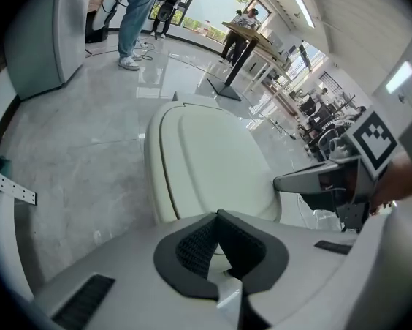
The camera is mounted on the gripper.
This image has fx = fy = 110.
| distance between the lid located at (208, 164) and point (284, 220) | 95.9 centimeters. |
| camera depth of the lid located at (208, 164) | 14.1 centimeters. |
| point (283, 155) distance from point (218, 156) | 134.7 centimeters. |
| distance camera to point (282, 144) | 125.7 centimeters. |
| how much farther point (208, 75) is than point (218, 156) | 112.8 centimeters. |
| depth reading for point (284, 220) | 71.1 centimeters. |
